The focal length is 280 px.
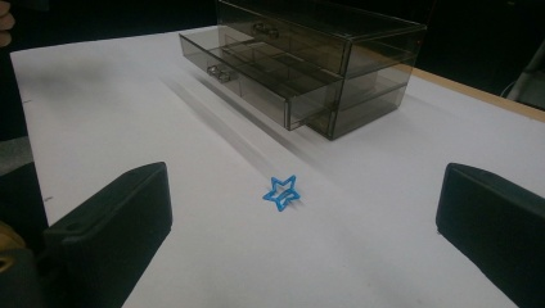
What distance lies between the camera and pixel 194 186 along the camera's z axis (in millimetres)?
237

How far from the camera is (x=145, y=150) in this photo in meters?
0.27

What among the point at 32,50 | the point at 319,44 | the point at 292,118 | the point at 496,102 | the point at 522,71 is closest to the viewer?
the point at 292,118

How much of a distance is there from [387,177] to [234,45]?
265 mm

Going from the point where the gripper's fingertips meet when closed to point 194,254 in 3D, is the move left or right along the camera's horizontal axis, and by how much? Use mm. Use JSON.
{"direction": "left", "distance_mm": 60}

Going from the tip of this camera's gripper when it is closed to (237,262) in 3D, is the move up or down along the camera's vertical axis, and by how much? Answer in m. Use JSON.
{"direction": "down", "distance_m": 0.065}

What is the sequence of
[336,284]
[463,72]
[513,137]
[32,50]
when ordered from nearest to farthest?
1. [336,284]
2. [513,137]
3. [32,50]
4. [463,72]

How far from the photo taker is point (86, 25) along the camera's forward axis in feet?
2.09

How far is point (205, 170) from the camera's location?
25.4cm

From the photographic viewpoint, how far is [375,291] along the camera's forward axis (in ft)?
0.57

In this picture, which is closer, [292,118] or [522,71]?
[292,118]

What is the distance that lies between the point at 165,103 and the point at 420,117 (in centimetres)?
32.3

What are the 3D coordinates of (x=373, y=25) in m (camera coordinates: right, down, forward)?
(0.123, -0.157, 0.338)

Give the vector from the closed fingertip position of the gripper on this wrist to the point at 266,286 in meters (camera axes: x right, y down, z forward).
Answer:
(-0.012, 0.075, 0.059)

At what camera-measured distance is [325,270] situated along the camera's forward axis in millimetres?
182

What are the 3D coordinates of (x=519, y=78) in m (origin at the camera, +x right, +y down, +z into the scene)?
(1.192, -0.361, 1.335)

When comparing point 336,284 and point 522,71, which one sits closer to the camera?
point 336,284

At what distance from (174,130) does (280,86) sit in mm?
131

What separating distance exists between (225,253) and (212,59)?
0.22m

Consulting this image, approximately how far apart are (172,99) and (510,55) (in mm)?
1812

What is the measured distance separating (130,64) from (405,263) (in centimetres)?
46.5

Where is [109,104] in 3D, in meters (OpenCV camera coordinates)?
(-0.199, -0.061, 0.342)

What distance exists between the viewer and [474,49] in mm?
1593

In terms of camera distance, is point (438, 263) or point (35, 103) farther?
point (35, 103)

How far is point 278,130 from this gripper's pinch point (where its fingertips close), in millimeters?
202

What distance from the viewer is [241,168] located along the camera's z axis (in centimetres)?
25.8

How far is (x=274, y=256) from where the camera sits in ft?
0.62
